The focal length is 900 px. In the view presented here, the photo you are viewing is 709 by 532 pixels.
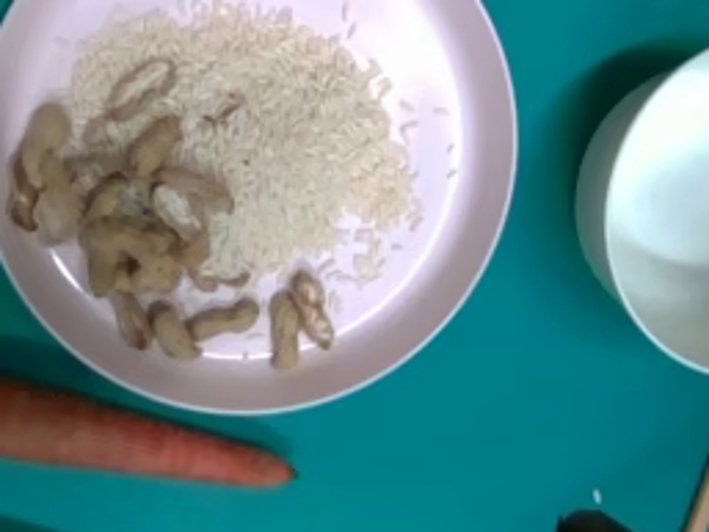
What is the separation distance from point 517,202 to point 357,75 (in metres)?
0.080

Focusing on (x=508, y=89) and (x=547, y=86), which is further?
(x=547, y=86)

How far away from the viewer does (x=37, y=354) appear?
31.7 cm

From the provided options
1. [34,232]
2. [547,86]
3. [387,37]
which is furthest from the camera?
[547,86]

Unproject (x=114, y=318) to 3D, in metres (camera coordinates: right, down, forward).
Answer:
(-0.086, 0.019, 0.312)

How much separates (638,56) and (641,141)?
3.2 cm

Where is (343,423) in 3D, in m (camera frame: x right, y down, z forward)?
(-0.005, 0.060, 0.350)

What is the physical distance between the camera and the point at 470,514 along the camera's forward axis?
37.1 cm

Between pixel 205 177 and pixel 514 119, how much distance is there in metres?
0.110

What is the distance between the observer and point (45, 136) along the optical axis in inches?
11.54

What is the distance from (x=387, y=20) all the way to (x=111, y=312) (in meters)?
0.143

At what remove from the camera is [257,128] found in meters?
0.307

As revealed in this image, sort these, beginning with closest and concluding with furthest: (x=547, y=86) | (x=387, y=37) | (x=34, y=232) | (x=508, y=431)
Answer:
(x=34, y=232) → (x=387, y=37) → (x=547, y=86) → (x=508, y=431)

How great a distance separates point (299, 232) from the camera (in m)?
0.322

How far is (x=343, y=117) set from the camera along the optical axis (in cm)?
31.9

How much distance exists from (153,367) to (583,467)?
18.0cm

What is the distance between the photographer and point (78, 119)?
0.975 ft

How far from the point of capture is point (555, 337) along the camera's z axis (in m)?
0.364

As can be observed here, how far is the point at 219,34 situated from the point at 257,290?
0.093 meters

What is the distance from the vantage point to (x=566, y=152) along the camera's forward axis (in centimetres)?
35.0

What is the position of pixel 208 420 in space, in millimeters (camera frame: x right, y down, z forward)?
(-56, 58, 337)

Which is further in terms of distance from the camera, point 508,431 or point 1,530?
point 508,431

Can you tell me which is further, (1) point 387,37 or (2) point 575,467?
(2) point 575,467
